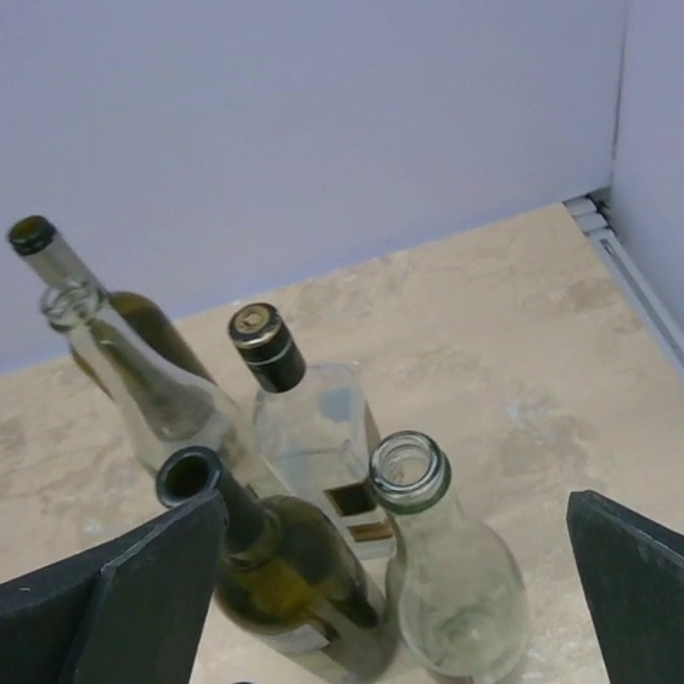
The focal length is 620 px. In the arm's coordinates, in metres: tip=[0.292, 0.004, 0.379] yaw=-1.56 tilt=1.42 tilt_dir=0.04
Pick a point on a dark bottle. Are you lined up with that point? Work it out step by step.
Dark bottle: at (282, 577)
Where the gripper would land if it went straight down: below the picture
Offset right in the picture ~ -0.092 m
Offset up in the picture ~ 0.044 m
Picture right, in the arm's axes = (cos(yaw), sin(yaw)) = (cos(-1.56), sin(-1.56)) = (0.011, -1.000)
Picture up, in the arm's axes = (-sin(yaw), cos(yaw)) = (1.000, 0.011)
Move = offset right * picture right + offset up * picture up = -0.092 * (0.011, -1.000) + 0.044 * (1.000, 0.011) = (0.043, 0.092) m
New position = tip + move = (0.292, 0.004) + (0.043, 0.092) = (0.335, 0.096) m
Length of the move = sqrt(0.043**2 + 0.092**2) = 0.102 m
Lined up (within 0.02 m)? 0.102 >= 0.02, so no
